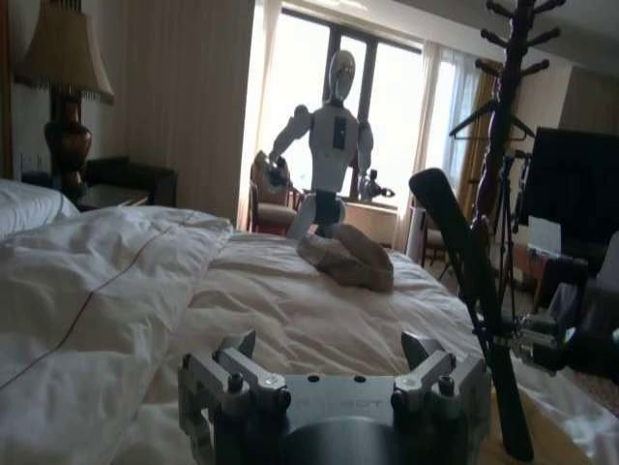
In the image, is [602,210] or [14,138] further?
[602,210]

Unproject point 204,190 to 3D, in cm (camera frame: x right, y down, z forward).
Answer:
(-114.1, -35.1, 326.8)

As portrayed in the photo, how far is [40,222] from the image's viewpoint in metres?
1.12

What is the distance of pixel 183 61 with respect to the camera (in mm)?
3107

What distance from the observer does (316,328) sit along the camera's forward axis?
2.823 feet

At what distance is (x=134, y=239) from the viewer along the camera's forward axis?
3.192 feet

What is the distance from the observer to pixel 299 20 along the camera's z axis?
434.1cm

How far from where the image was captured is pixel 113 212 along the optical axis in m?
1.17

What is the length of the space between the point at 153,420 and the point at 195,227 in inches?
38.19

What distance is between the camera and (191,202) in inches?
128.10

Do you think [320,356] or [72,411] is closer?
[72,411]

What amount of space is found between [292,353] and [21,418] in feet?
1.55

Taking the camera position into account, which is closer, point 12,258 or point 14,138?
point 12,258

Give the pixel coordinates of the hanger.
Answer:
(475, 290)

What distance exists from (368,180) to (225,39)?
7.148 ft

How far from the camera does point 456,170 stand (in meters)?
4.88

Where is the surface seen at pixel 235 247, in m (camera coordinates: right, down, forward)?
(-0.341, 0.040, 1.365)

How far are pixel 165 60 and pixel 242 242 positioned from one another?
7.688 feet
